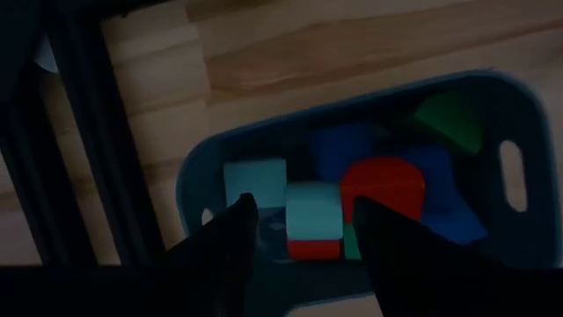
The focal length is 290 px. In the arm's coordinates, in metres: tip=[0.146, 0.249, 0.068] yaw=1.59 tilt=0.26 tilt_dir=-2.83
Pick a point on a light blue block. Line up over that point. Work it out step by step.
Light blue block: at (313, 205)
Spot straight below the gripper: (309, 188)
Gap right in the picture ≈ 0.002 m
Gap up in the picture ≈ -0.009 m
Picture right, in the arm's axes = (cos(yaw), sin(yaw)) = (cos(1.59), sin(1.59)) = (-0.019, 1.000)
Picture up, in the arm's axes = (-sin(yaw), cos(yaw)) = (-1.000, -0.019)
Move = gap right * picture right + gap up * picture up = 0.002 * (-0.019, 1.000) + (-0.009) * (-1.000, -0.019) = (0.009, 0.002) m
Target = tip + move = (0.146, 0.249) + (0.009, 0.002) = (0.155, 0.251) m
Distance to move = sqrt(0.009^2 + 0.002^2) = 0.009 m
Lined up before moving (within 0.02 m)? 0.009 < 0.02, so yes
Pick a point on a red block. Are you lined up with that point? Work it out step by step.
Red block: at (382, 179)
Spot straight below the gripper: (309, 188)
Gap right in the picture ≈ 0.034 m
Gap up in the picture ≈ 0.007 m
Picture right, in the arm's axes = (cos(yaw), sin(yaw)) = (cos(1.59), sin(1.59)) = (-0.019, 1.000)
Picture up, in the arm's axes = (-sin(yaw), cos(yaw)) = (-1.000, -0.019)
Move = gap right * picture right + gap up * picture up = 0.034 * (-0.019, 1.000) + 0.007 * (-1.000, -0.019) = (-0.008, 0.034) m
Target = tip + move = (0.146, 0.249) + (-0.008, 0.034) = (0.138, 0.283) m
Distance to move = sqrt((-0.008)^2 + 0.034^2) = 0.035 m
Lined up (within 0.02 m)? 0.035 >= 0.02, so no
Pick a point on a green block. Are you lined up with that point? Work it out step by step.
Green block: at (442, 118)
Spot straight below the gripper: (309, 188)
Gap right in the picture ≈ 0.063 m
Gap up in the picture ≈ 0.036 m
Picture right, in the arm's axes = (cos(yaw), sin(yaw)) = (cos(1.59), sin(1.59)) = (-0.019, 1.000)
Picture up, in the arm's axes = (-sin(yaw), cos(yaw)) = (-1.000, -0.019)
Move = gap right * picture right + gap up * picture up = 0.063 * (-0.019, 1.000) + 0.036 * (-1.000, -0.019) = (-0.037, 0.062) m
Target = tip + move = (0.146, 0.249) + (-0.037, 0.062) = (0.109, 0.311) m
Distance to move = sqrt((-0.037)^2 + 0.062^2) = 0.072 m
Lined up (within 0.02 m)? 0.072 >= 0.02, so no
